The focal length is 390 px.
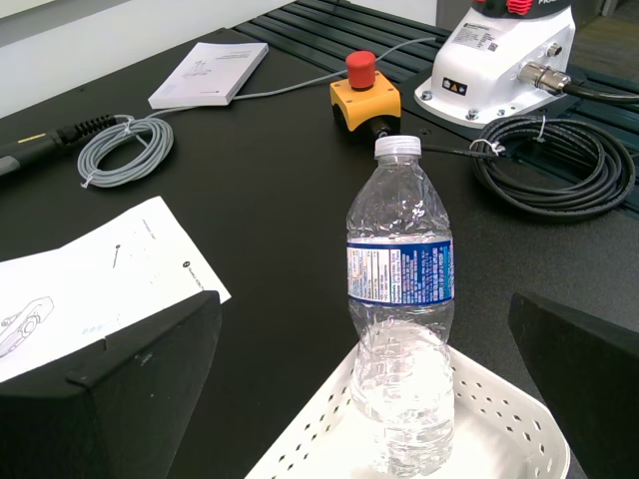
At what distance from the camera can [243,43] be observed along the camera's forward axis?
0.808 metres

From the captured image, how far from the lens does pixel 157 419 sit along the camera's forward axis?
0.247ft

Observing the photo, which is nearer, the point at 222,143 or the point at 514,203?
the point at 514,203

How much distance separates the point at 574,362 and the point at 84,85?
3.070 feet

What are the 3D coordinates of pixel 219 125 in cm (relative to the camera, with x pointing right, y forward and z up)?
(-17.2, 60.6, 18.0)

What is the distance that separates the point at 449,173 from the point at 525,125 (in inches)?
4.33

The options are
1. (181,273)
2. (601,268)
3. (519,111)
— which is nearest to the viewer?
(601,268)

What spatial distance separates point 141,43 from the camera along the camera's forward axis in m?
0.839

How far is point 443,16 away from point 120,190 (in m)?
1.288

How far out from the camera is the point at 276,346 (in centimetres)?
34.7

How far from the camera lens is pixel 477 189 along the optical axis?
0.439m

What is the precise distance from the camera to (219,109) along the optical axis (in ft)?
2.095

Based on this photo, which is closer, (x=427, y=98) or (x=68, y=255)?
(x=68, y=255)

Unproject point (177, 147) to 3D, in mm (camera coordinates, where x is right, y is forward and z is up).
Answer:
(-227, 579, 139)

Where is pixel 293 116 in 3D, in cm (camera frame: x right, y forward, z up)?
(-5.5, 59.3, 18.9)

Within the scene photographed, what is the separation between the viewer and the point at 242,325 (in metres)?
0.365

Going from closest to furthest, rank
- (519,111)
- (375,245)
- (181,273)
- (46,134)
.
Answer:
(375,245), (181,273), (519,111), (46,134)

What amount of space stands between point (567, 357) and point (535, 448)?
8.15 inches

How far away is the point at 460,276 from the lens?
1.206 feet

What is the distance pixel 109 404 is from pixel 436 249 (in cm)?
18.0

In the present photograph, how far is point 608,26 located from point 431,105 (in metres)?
2.655

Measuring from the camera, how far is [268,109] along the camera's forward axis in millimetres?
617

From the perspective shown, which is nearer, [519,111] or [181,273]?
[181,273]
